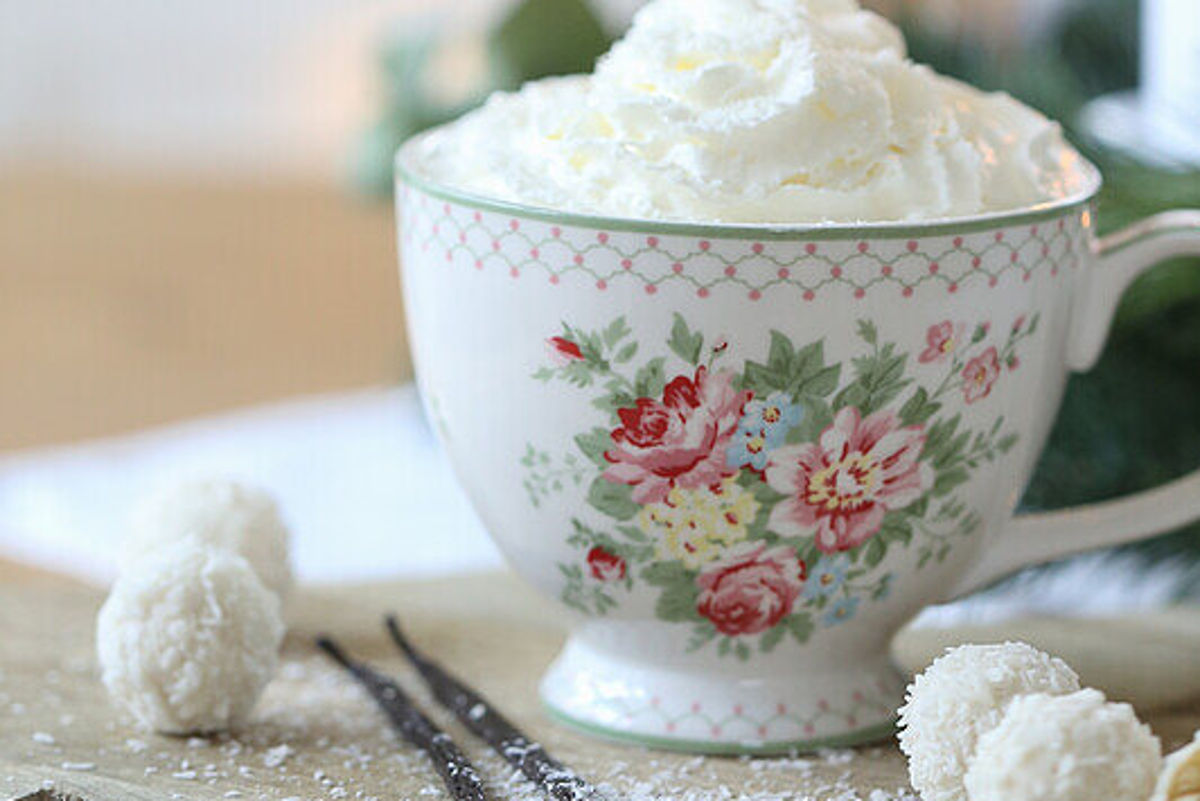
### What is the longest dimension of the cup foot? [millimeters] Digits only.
56

